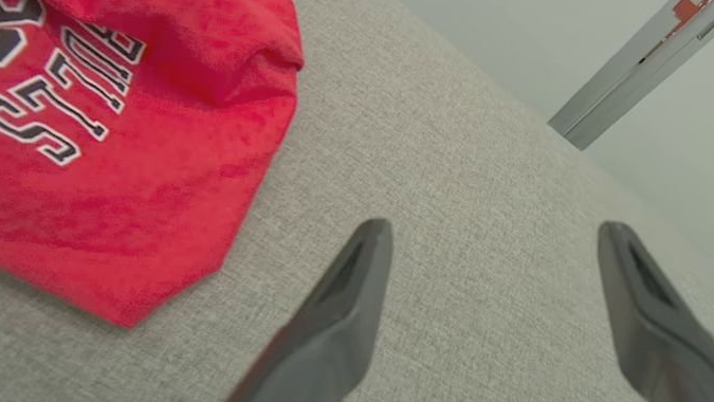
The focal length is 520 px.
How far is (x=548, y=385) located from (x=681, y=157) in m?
0.602

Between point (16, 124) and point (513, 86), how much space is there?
0.658 metres

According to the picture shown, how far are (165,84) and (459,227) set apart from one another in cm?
14.4

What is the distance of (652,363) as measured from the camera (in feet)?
0.226

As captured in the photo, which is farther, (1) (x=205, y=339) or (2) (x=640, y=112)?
(2) (x=640, y=112)

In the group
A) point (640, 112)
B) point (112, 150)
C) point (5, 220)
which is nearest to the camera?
point (5, 220)

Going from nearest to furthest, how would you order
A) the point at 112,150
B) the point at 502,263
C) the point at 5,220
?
1. the point at 5,220
2. the point at 112,150
3. the point at 502,263

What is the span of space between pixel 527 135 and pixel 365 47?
5.35 inches

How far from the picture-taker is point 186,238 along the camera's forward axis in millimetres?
181

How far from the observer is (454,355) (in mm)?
211

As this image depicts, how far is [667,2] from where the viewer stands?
57.3 centimetres

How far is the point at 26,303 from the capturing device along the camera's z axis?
16.4 cm

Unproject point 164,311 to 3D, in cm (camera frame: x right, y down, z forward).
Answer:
(-5.8, 3.4, 17.8)

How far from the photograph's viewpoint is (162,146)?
187 mm

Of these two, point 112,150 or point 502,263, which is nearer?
point 112,150

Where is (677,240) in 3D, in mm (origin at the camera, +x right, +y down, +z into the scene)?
(279, 34, 403)

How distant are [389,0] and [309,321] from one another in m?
0.370

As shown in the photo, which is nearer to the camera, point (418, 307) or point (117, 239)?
point (117, 239)

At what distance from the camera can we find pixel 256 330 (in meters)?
0.185

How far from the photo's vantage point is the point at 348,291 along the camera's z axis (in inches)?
3.37

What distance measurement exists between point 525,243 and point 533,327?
0.183 feet

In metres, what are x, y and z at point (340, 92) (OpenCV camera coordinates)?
(-0.007, -0.059, 0.286)

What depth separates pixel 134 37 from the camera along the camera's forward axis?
182mm
